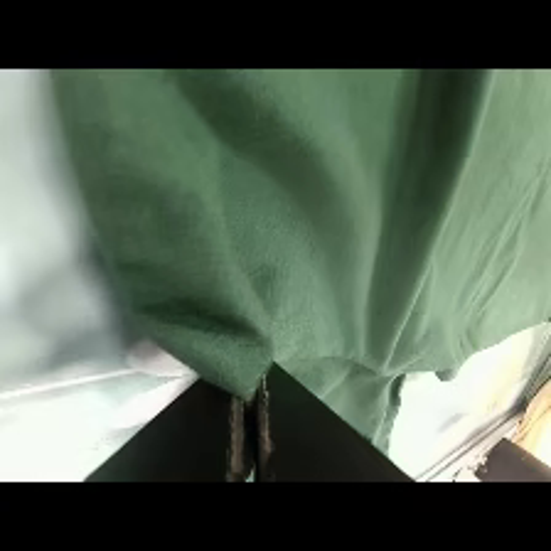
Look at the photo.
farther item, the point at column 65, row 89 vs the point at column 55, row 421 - the point at column 55, row 421
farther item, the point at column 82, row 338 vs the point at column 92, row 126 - the point at column 82, row 338
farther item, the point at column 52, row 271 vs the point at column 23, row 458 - the point at column 23, row 458
